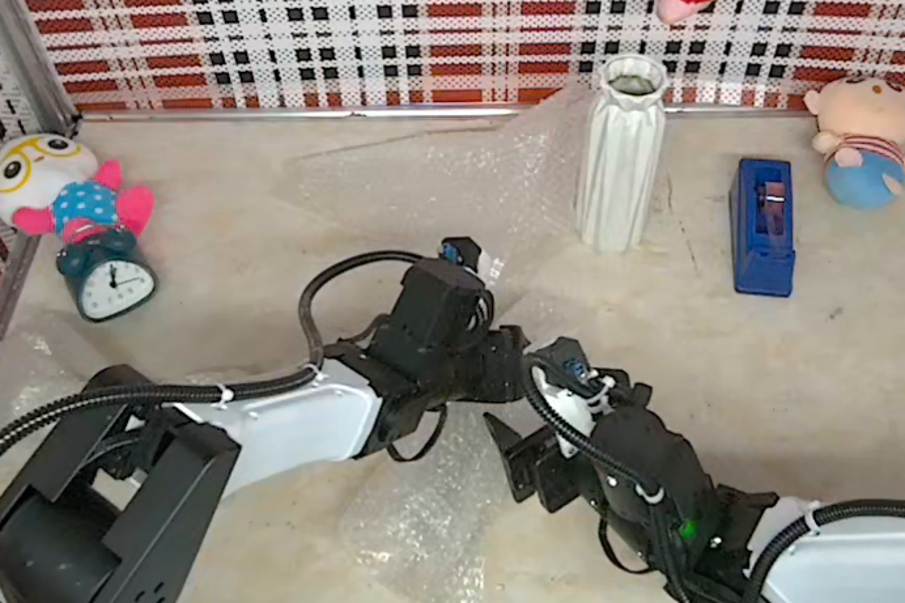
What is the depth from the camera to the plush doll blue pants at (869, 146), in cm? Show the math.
Edge pixels: (869, 79), (869, 212)
Real size ≈ 16.2 cm
Size in pixels = 212 - 79 = 133 px
Focal length ≈ 960 px
Distance from the camera = focal length · real size / size in pixels = 960 · 16.2 / 133 = 116.9 cm
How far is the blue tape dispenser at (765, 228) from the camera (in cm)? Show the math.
Edge pixels: (765, 161), (765, 294)
Real size ≈ 15.2 cm
Size in pixels = 294 - 161 = 133 px
Distance from the camera = focal length · real size / size in pixels = 960 · 15.2 / 133 = 109.7 cm
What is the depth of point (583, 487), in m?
0.75
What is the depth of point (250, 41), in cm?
120.4
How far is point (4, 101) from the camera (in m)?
1.15
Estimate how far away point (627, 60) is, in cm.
96.4
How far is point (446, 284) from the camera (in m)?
0.74
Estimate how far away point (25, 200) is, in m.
1.08
